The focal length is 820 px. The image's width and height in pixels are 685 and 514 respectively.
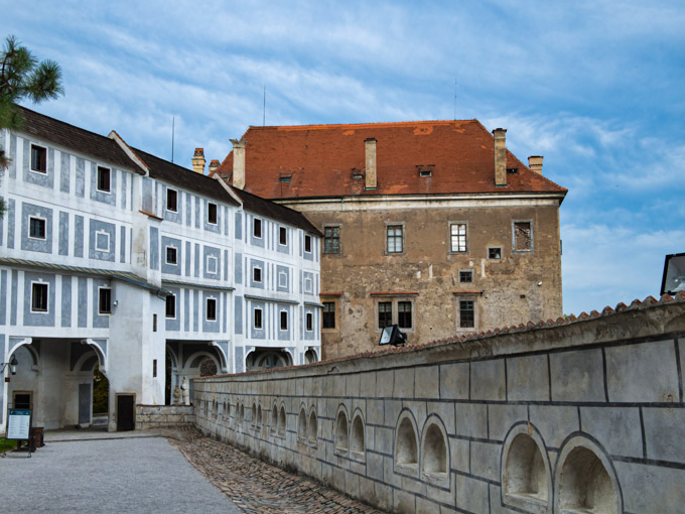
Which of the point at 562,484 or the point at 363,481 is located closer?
the point at 562,484

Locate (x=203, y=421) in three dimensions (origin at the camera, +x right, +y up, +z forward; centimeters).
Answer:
(-498, -592, 2910)

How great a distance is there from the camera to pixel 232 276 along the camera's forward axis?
128 feet

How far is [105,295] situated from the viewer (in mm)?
31876

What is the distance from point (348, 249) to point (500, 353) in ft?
129

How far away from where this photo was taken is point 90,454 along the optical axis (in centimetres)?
2178

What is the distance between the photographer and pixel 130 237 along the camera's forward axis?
33.3m

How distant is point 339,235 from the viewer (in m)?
47.2

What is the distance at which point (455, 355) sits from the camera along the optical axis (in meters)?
8.74

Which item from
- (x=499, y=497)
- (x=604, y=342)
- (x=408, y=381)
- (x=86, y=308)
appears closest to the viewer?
(x=604, y=342)

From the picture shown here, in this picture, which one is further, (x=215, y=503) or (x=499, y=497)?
(x=215, y=503)

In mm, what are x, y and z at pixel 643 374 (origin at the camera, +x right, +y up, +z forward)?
(2019, -789, 5559)

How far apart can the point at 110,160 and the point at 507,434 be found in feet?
90.4

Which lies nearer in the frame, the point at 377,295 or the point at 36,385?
the point at 36,385

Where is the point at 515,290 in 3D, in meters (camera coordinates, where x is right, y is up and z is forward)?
(9.48, -1.86, 45.20)

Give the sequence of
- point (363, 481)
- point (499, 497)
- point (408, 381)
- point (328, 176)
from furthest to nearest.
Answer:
point (328, 176) → point (363, 481) → point (408, 381) → point (499, 497)

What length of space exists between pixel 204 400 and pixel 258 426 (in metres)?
9.26

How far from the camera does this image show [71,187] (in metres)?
30.4

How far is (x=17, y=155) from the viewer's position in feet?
92.1

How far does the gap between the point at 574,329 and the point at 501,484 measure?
2.07 metres

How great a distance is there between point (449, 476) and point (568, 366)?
2.86 m

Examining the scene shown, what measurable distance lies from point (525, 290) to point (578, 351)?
1561 inches

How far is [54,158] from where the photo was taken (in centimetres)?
2979
